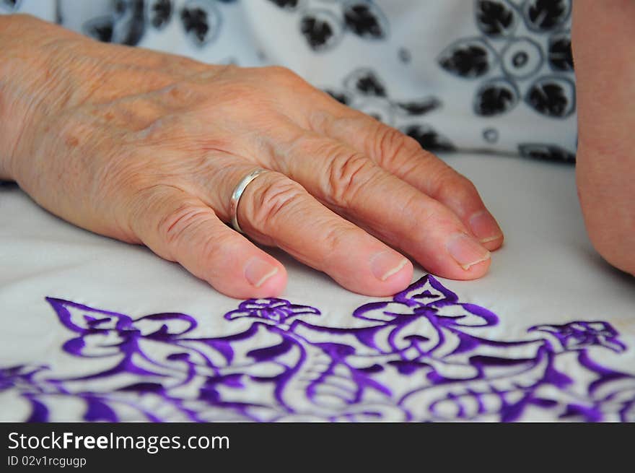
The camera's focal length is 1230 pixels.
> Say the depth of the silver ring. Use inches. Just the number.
15.6
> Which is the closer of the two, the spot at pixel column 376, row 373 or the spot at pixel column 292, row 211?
spot at pixel column 376, row 373
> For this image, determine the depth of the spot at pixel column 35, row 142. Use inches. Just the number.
17.2
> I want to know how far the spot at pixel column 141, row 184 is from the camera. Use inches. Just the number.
15.9
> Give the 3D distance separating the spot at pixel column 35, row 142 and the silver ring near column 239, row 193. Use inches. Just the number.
3.5
